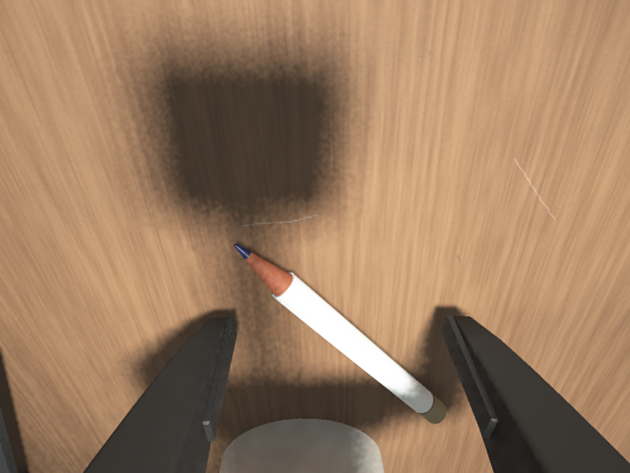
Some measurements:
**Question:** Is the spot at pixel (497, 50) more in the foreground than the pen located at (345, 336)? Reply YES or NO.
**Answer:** YES

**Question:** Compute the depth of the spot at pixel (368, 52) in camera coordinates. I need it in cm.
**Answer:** 8.6

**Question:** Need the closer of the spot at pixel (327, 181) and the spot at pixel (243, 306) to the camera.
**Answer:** spot at pixel (327, 181)

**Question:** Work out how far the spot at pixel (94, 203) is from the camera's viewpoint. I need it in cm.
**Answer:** 10.4

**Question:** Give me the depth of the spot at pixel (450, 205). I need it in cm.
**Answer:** 10.8

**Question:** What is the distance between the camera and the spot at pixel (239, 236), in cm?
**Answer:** 11.1

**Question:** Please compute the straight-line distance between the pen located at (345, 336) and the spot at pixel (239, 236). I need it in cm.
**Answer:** 4.8

